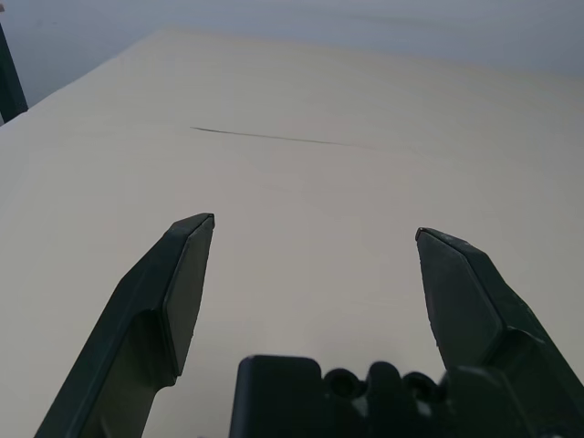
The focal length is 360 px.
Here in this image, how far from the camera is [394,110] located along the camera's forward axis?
0.481 m

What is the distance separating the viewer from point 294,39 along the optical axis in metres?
0.770

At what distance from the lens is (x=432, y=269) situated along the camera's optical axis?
10.8 centimetres

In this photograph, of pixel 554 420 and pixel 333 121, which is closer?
pixel 554 420

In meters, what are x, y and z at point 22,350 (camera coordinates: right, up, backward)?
(-0.130, -0.063, -0.173)

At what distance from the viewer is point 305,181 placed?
0.322m

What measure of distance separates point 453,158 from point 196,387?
33.2 centimetres

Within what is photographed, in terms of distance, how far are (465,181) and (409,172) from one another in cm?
5.3

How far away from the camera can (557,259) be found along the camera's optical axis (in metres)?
0.251

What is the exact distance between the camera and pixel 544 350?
2.72 inches

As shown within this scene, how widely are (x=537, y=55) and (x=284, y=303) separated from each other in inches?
31.46

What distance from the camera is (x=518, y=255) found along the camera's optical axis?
253mm

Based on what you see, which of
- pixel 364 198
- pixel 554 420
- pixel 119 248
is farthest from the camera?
pixel 364 198

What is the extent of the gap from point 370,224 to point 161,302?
0.711 ft

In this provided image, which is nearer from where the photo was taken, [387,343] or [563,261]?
[387,343]

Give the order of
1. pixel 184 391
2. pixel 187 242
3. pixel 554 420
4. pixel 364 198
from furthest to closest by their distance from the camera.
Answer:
pixel 364 198
pixel 184 391
pixel 187 242
pixel 554 420

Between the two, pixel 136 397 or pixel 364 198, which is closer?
pixel 136 397

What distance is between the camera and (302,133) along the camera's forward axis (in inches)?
15.98

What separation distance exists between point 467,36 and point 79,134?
713 mm

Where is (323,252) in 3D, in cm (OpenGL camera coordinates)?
(2.2, -2.1, -24.6)

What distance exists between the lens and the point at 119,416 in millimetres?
67

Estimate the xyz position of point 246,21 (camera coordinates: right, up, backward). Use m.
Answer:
(-0.092, 0.412, -0.740)

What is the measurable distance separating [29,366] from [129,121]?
30.6 cm
